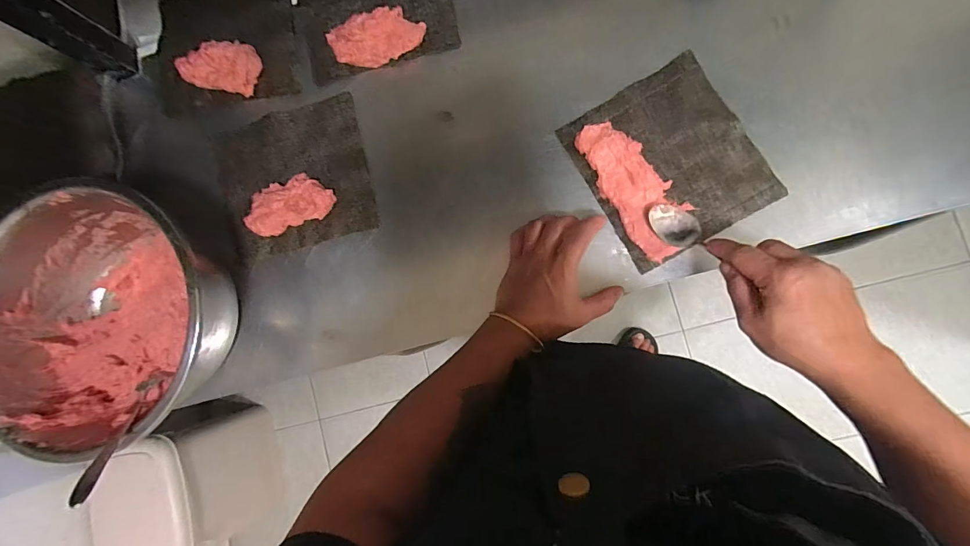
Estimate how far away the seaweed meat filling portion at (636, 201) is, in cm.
48.2
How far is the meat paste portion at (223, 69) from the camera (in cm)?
54.9
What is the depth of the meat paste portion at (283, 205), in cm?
52.9
